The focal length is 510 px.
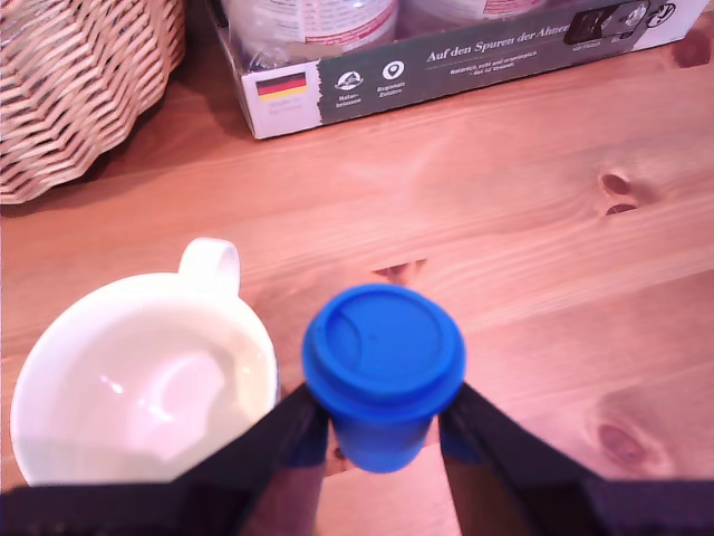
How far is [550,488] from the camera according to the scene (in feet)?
0.210

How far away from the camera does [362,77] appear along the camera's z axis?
0.924 feet

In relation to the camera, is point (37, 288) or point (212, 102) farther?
point (212, 102)

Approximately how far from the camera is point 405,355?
0.096 meters

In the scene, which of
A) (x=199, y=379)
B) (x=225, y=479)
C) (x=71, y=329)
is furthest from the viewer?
(x=199, y=379)

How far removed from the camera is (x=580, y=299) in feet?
0.880

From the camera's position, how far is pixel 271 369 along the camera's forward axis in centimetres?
16.5

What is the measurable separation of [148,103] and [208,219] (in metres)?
0.074

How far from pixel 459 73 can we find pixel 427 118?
0.031m

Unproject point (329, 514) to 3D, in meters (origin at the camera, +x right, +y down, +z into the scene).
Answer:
(-0.011, 0.107, 0.221)

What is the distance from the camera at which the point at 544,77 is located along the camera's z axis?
334 millimetres

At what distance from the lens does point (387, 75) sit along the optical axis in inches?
11.29

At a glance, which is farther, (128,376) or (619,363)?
(619,363)

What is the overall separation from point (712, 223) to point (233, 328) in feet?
0.897

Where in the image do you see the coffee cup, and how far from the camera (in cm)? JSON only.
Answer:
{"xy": [140, 385], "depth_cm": 22.0}

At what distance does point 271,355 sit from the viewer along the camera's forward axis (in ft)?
0.547

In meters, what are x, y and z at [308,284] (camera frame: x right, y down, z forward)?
(-0.025, 0.008, 0.266)

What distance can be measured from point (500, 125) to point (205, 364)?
0.223 meters
